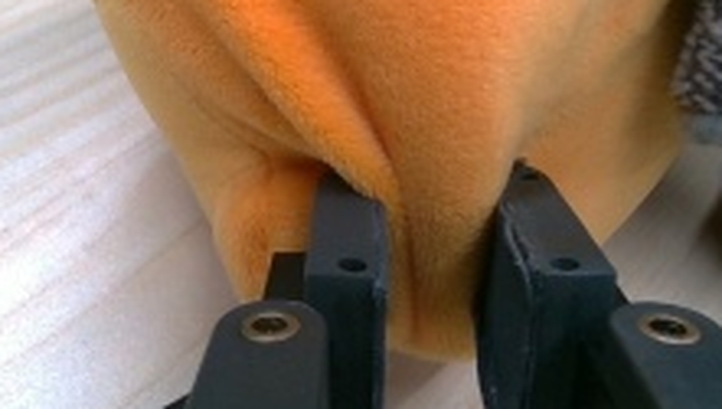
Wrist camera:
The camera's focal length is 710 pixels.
Between the spot at <135, 106> and the spot at <351, 250>, the nearer to the camera turns out to be the spot at <351, 250>.
From where the picture was taken, the spot at <553, 106> is about 9.9 centimeters away.
The depth of the spot at <459, 57> is 8.9 centimeters.
A straight line from the spot at <459, 57> to the spot at <553, 106> would be 1.9 centimeters long.
Looking through the camera, the spot at <645, 24> is about 11.7 centimeters away.
From the viewpoint of this photo, the spot at <276, 201> is 9.7 centimeters away.
